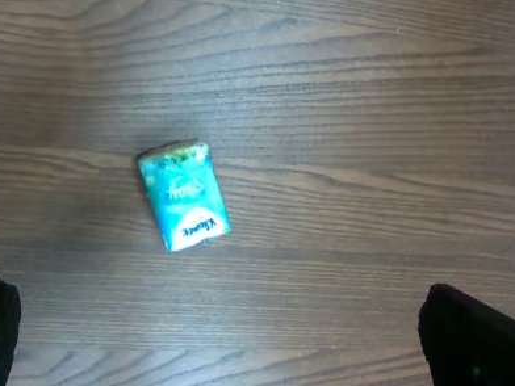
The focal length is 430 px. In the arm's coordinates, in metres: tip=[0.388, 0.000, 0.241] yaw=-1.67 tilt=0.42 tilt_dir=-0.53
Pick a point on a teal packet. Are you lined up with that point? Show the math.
Teal packet: at (175, 167)
Where the gripper would land: (158, 175)
Error right in the image ≈ 0.011 m
Error up in the image ≈ 0.006 m
Image right, in the arm's axes = (cos(yaw), sin(yaw)) = (cos(-1.67), sin(-1.67)) = (-0.099, -0.995)
Image up, in the arm's axes = (-sin(yaw), cos(yaw)) = (0.995, -0.099)
Move = error right × image right + error up × image up = 0.011 × (-0.099, -0.995) + 0.006 × (0.995, -0.099) = (0.005, -0.012) m
Target = tip + move = (0.388, 0.000) + (0.005, -0.012) = (0.393, -0.012) m
Length of the move = √(0.005² + (-0.012)²) = 0.013 m
Lined up (within 0.02 m)? 0.013 < 0.02, so yes
